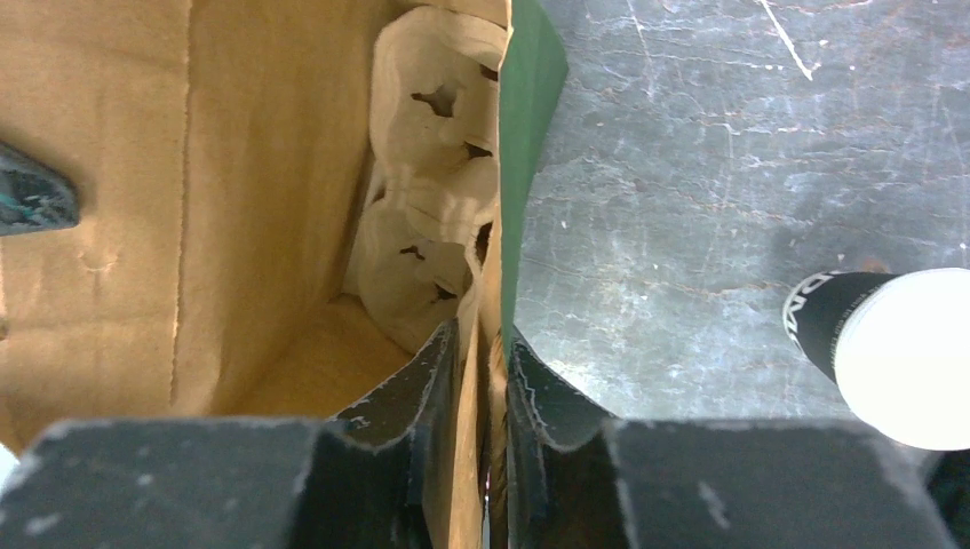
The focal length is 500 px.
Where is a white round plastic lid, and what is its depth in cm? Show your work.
Location: (904, 340)
Edges: (902, 277), (902, 442)
Span in the image = 442 − 277 = 165 px
Physical span ≈ 8.3 cm
Depth = focal length × physical span ÷ span in the image = 500 × 8.3 ÷ 165 = 25.2 cm
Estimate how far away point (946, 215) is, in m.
0.324
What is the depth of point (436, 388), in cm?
9.4
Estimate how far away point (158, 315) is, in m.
0.161
